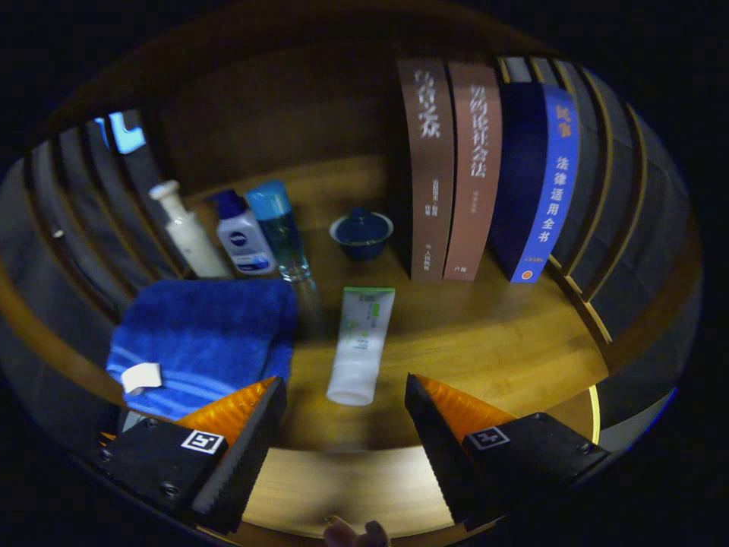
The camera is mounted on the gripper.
Between the bottles located at (241, 235) and the white tube located at (360, 346), the lens is nearest to the white tube.
The scene depth at the wooden countertop located at (500, 343) is 20.8cm.
Measured in 3D, the distance from the blue towel located at (208, 343) to the wooden countertop located at (500, 343) is 26.2cm.
The distance between the lens and the blue towel located at (208, 343) is 16.4cm.
